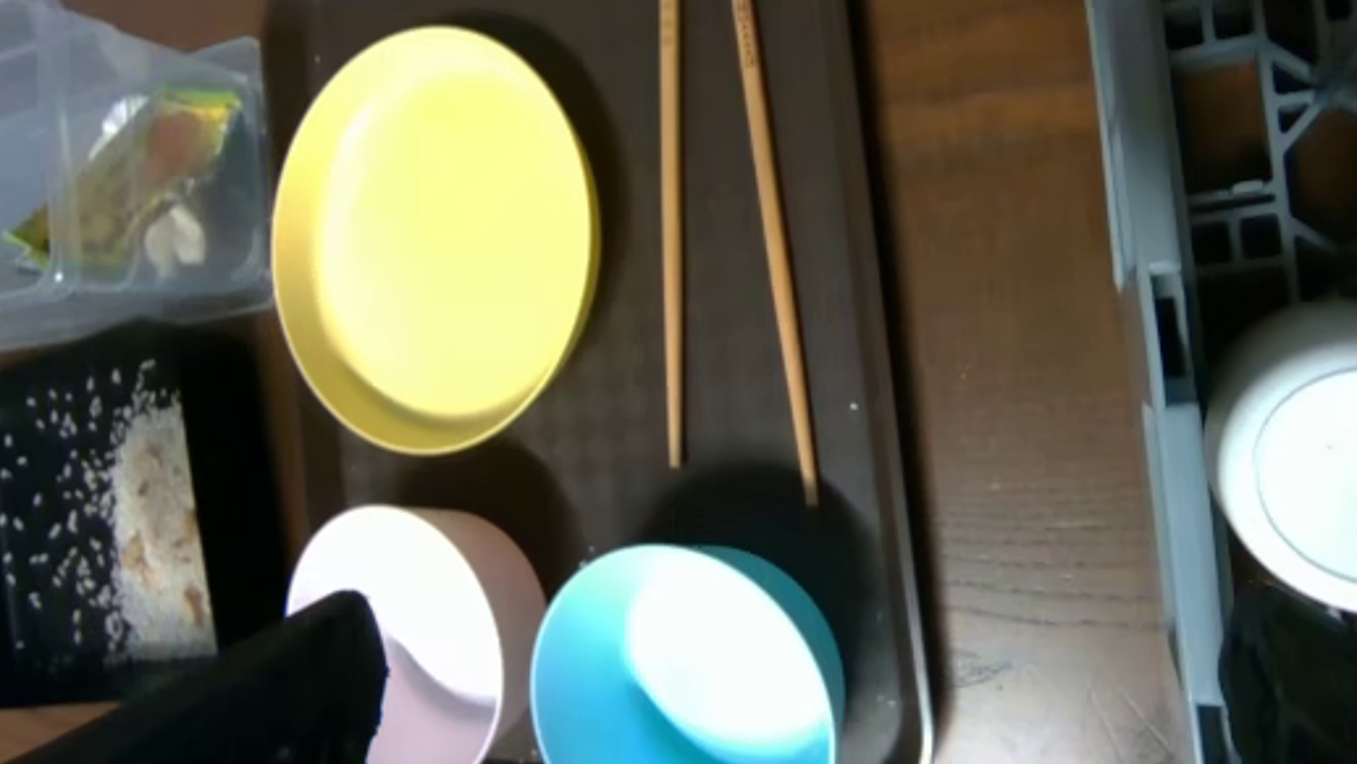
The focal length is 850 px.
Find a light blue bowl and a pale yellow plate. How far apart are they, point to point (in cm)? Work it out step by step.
Light blue bowl: at (683, 670), depth ≈ 34.3 cm
Pale yellow plate: at (434, 208), depth ≈ 38.5 cm
Gap in the image plane ≈ 22.7 cm
Depth gap = 38.5 - 34.3 = 4.2 cm
Distance = √(gap in the image plane² + depth gap²) = √(22.7² + 4.2²) = 23.1 cm
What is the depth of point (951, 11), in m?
0.299
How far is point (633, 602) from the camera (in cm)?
34.5
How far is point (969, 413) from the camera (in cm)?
29.9
